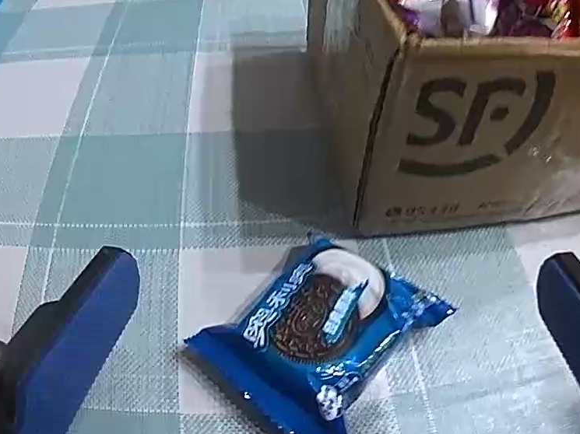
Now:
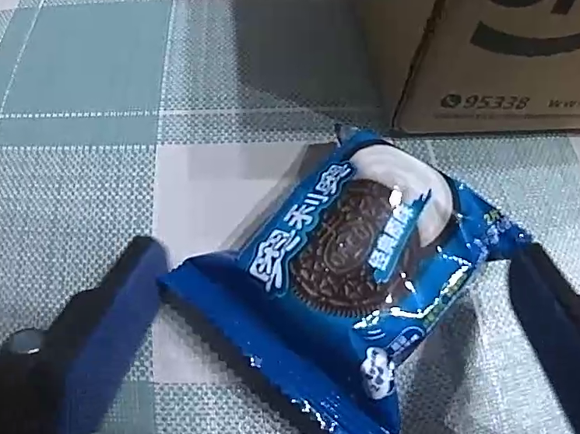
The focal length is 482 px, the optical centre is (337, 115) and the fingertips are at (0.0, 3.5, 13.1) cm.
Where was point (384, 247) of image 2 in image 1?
[334, 319]
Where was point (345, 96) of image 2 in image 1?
[319, 208]
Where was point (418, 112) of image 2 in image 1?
[371, 221]
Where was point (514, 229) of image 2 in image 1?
[440, 304]
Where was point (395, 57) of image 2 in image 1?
[349, 184]
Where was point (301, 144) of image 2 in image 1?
[286, 246]
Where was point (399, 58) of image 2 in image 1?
[351, 185]
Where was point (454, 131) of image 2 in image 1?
[404, 231]
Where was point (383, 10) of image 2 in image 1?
[342, 146]
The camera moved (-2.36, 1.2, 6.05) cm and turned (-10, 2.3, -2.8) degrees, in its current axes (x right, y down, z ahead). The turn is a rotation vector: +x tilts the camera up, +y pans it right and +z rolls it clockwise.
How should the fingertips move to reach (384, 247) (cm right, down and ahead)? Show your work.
In image 1: (334, 319)
Lens distortion: large, but it has little effect on this depth
With the camera's turn undone = (334, 319) rotated by (10, -2.3, 2.8) degrees = (308, 225)
Parallax in x = 308 - 384 = -76 px
Pixels from centre = 308 - 337 = -29 px
Depth = (focal length · move right - pixels from centre · move ahead) / parallax = (482 · (-2.36) - (-29) · 6.05) / (-76) = (-1137.52 - (-175.45)) / (-76) = -962.07 / (-76) = 12.7 cm
Right of the camera = (x - centre x) · depth / focal length = (384 - 337) · 12.7 / 482 = 1.2 cm
Down from the camera = (y - centre y) · depth / focal length = (247 - 115) · 12.7 / 482 = 3.5 cm
From the fingertips = (right, down, depth) - fingertips = (1.2, 3.5, 12.7) - (0.0, 3.5, 13.1) = (1.2, 0.0, -0.4) cm
Between the fingers? yes
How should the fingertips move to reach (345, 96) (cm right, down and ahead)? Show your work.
In image 1: (319, 208)
Lens distortion: small
With the camera's turn undone = (319, 208) rotated by (10, -2.3, 2.8) degrees = (298, 121)
Parallax in x = 298 - 345 = -47 px
Pixels from centre = 298 - 337 = -39 px
Depth = (focal length · move right - pixels from centre · move ahead) / parallax = (482 · (-2.36) - (-39) · 6.05) / (-47) = (-1137.52 - (-235.95)) / (-47) = -901.57 / (-47) = 19.2 cm
Right of the camera = (x - centre x) · depth / focal length = (345 - 337) · 19.2 / 482 = 0.3 cm
Down from the camera = (y - centre y) · depth / focal length = (96 - 115) · 19.2 / 482 = -0.8 cm
From the fingertips = (right, down, depth) - fingertips = (0.3, -0.8, 19.2) - (0.0, 3.5, 13.1) = (0.3, -4.3, 6.1) cm
Between the fingers? no
